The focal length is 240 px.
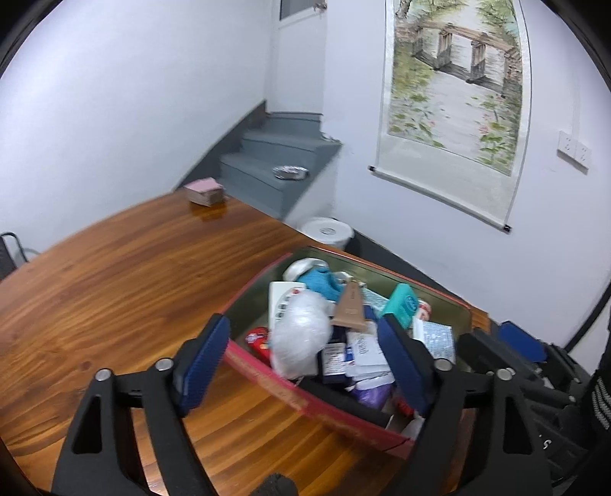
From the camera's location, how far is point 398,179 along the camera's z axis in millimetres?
1078

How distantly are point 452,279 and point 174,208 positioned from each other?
1.25 meters

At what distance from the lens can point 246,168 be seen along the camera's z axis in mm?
1515

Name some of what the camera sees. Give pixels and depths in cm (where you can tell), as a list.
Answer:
- printed leaflet (435, 337): 20.3 cm
- red tin container (267, 377): 17.4 cm
- wooden table (114, 286): 30.8 cm
- crumpled clear plastic bag (301, 332)
- blue cloth (320, 282): 25.7 cm
- teal floss box (401, 303): 22.1 cm

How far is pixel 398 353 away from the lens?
0.08m

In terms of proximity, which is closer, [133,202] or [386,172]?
[386,172]

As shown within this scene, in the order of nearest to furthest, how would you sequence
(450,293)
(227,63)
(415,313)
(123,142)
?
1. (415,313)
2. (450,293)
3. (123,142)
4. (227,63)

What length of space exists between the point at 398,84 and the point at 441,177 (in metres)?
0.51

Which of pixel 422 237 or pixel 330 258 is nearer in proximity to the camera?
pixel 330 258

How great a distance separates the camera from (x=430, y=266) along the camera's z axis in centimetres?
112.0

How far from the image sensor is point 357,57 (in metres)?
0.93

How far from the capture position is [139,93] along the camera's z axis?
1.04 m

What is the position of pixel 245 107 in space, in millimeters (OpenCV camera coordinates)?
(-475, -1253, 1674)

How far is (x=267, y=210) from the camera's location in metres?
1.39

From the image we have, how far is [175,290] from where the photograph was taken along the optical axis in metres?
0.32

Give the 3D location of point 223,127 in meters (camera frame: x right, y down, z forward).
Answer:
(-0.643, -1.049, 1.647)

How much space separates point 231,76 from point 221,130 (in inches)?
18.85

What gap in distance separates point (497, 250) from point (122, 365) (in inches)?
49.67
